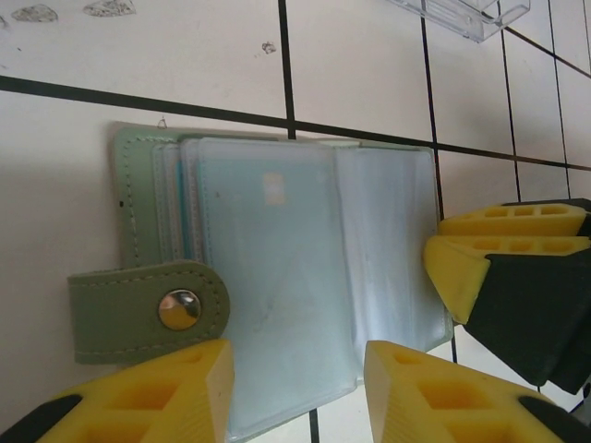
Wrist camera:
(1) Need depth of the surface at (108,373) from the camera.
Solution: ~10.3 cm
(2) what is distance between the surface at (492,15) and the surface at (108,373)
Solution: ~31.3 cm
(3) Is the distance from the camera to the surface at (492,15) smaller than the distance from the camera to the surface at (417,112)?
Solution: no
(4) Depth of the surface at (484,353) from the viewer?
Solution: ~22.0 cm
